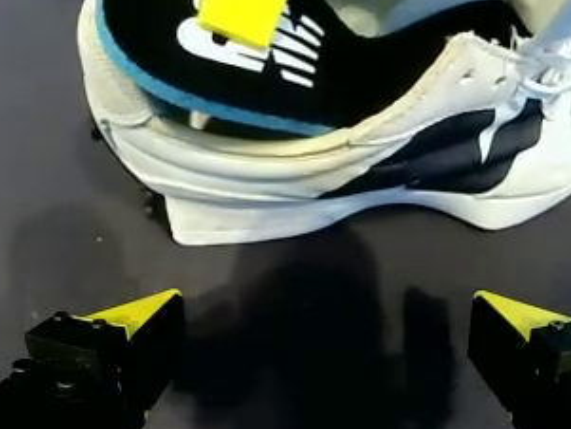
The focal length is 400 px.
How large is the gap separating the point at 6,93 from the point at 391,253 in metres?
0.27

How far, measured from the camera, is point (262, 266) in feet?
0.63

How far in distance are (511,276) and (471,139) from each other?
9.7 centimetres

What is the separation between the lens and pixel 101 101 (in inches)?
4.32

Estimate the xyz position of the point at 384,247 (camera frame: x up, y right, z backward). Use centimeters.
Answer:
(-1.7, 4.7, -19.2)

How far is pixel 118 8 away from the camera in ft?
0.25

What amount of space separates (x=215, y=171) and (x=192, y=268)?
8.5 cm

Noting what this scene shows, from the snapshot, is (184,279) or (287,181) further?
(184,279)

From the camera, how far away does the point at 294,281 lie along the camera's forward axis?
0.19m

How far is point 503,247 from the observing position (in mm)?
187

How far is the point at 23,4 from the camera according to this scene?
24.7 cm

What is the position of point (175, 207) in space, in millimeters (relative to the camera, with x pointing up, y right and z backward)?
(2, -48, -172)

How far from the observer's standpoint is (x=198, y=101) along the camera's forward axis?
9.0cm

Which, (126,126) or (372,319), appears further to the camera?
(372,319)

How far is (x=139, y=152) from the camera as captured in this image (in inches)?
4.81

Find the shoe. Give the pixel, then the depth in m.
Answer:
(486, 128), 0.124 m

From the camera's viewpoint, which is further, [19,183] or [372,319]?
[19,183]

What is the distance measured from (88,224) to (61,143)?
5.6 cm
